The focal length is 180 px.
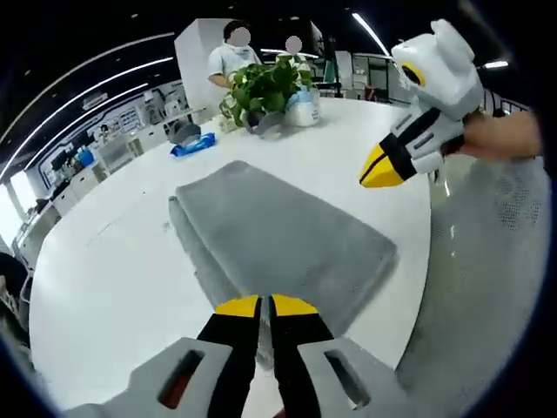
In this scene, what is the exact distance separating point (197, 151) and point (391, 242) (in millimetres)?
626

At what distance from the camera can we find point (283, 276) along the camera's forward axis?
0.631 feet

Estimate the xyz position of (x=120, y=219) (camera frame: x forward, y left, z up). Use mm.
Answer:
(340, 374, -17)

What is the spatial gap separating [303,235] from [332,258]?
0.162 ft

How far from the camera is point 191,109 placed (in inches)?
105.82

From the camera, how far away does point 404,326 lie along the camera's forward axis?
0.120 metres

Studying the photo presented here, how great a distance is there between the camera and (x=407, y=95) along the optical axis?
4003 mm

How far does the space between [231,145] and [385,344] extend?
60.7 centimetres

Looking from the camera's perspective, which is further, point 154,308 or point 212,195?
point 212,195

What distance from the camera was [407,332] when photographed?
114 mm

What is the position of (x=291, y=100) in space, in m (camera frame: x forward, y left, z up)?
(0.552, -0.063, 0.383)

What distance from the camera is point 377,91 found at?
4.669m

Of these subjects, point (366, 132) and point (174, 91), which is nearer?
point (366, 132)

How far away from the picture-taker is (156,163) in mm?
600

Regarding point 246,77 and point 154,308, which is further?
point 246,77

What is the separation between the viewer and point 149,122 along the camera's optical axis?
241.5 cm

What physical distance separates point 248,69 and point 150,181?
490mm
